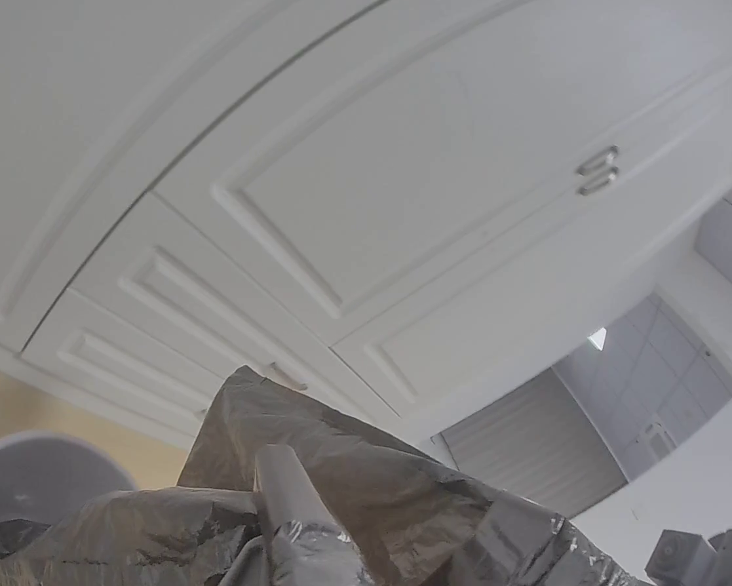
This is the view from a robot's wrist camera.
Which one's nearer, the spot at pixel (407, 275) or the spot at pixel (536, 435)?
Of the spot at pixel (407, 275) and the spot at pixel (536, 435), the one in front from the camera's view is the spot at pixel (407, 275).

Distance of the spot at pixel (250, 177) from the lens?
The distance between the lens and the spot at pixel (250, 177) is 38.9 centimeters.

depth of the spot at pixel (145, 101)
Looking through the camera, the spot at pixel (145, 101) is about 29.0 centimeters away.

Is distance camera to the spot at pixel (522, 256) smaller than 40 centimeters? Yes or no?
No

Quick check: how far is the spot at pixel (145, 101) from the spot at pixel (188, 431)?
The straight-line distance between the spot at pixel (145, 101) and the spot at pixel (188, 431) is 62.4 centimeters.

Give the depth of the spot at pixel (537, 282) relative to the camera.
The distance between the lens and the spot at pixel (537, 282) is 73.0 centimeters.

